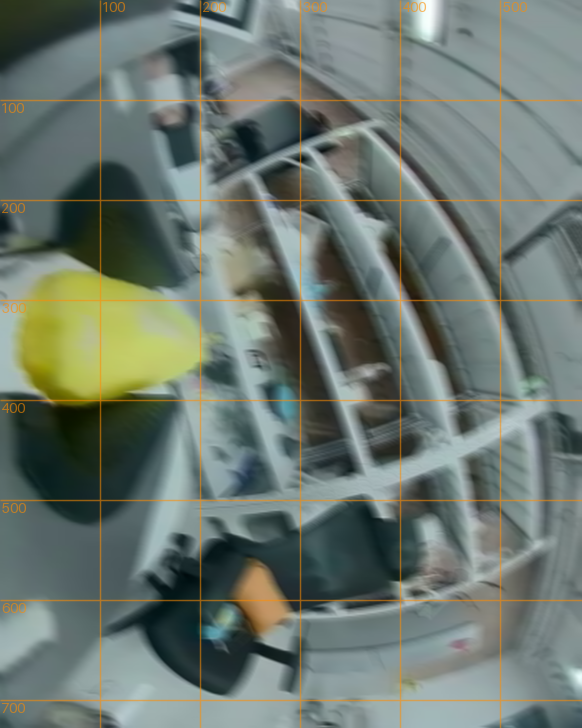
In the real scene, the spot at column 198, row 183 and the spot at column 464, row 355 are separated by five feet, point to point.
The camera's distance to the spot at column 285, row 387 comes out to four feet.
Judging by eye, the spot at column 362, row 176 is five feet from the camera.
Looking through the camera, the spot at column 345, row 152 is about five feet away.
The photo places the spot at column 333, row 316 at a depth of five feet.
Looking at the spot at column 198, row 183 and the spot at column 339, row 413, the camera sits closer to the spot at column 198, row 183.
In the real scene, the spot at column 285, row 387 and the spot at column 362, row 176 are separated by six feet, point to point.
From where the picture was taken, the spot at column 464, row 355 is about four feet away.
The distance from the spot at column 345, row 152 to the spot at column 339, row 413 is eight feet.
